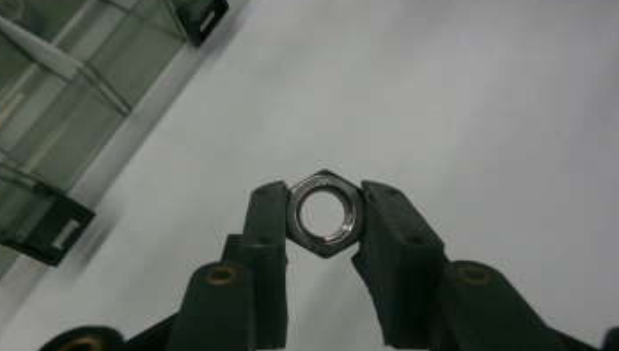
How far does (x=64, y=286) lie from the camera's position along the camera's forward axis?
0.160m

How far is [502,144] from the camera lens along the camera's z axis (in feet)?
0.583

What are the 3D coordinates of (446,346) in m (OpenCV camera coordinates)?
(0.024, 0.030, 0.068)

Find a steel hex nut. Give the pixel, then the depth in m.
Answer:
(323, 217), 0.168 m

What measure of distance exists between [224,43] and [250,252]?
0.501ft

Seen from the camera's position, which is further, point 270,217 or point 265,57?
point 265,57

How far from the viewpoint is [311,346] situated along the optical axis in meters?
0.152

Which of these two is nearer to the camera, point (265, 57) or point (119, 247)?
point (119, 247)

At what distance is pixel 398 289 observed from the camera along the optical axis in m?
0.074

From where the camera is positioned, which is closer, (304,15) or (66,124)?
(66,124)

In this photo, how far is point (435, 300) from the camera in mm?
73

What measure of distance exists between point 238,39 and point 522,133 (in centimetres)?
14.3

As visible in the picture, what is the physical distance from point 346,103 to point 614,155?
120mm

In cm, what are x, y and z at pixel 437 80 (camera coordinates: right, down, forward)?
(6.1, -4.5, 18.8)

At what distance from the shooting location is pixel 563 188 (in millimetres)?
171

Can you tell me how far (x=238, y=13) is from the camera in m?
0.202

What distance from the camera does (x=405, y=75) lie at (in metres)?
0.189

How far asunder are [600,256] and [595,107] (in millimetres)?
69
